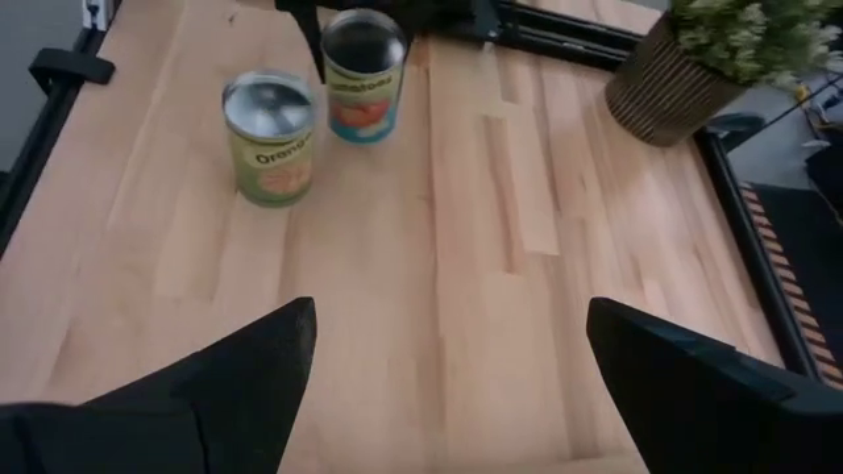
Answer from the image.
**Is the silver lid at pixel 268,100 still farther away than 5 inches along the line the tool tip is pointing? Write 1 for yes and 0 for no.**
1

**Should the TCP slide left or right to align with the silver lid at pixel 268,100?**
left

